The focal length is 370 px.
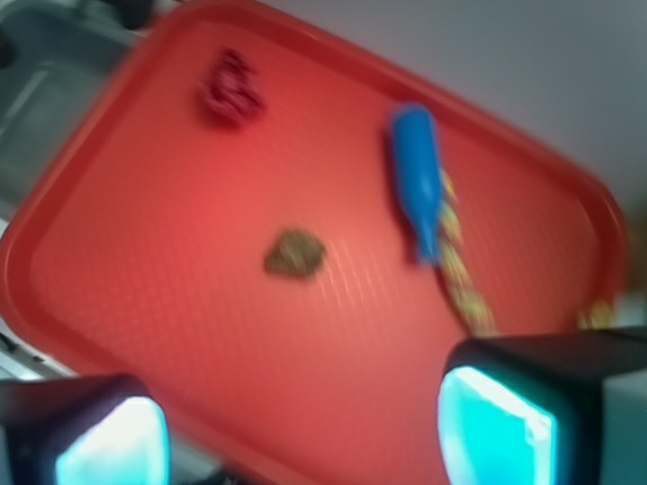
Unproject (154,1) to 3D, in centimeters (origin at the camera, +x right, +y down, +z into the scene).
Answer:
(-13.6, -19.5, 28.4)

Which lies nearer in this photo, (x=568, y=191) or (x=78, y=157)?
(x=78, y=157)

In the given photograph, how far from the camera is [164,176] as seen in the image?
0.839ft

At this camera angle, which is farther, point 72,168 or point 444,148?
point 444,148

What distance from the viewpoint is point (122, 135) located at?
259mm

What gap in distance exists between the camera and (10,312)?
0.701ft

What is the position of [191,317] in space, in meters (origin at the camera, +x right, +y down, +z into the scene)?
(-0.086, 0.049, 0.237)

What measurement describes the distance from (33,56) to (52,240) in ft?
0.532

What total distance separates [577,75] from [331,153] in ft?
0.595

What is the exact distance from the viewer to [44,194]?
23.1 cm

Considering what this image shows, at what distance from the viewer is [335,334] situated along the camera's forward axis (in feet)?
0.809

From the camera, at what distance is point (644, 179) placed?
0.902ft

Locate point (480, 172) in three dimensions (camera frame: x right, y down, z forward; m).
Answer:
(0.121, -0.054, 0.288)

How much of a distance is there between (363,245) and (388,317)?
5.2cm

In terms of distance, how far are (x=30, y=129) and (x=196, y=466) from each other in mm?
271

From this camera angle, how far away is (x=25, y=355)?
0.221 meters

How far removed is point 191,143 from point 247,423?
195 mm

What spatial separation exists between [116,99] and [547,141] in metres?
0.327

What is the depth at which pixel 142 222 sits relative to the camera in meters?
0.247

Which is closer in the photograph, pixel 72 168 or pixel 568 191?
pixel 72 168

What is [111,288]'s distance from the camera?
0.234 meters
